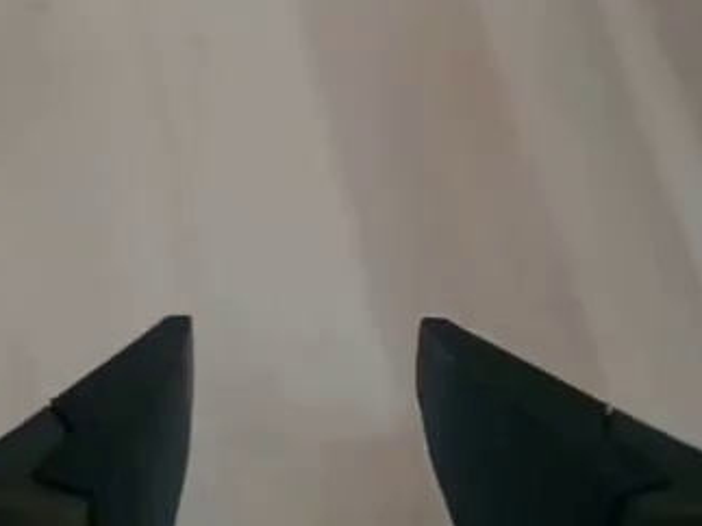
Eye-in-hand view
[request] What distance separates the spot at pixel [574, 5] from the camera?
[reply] 203 mm
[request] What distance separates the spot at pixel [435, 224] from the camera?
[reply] 185 mm
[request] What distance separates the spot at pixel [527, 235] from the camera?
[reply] 188 mm
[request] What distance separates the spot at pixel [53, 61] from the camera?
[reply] 183 mm
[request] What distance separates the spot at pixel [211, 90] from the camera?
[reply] 186 mm
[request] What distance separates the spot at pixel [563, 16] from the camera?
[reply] 202 mm
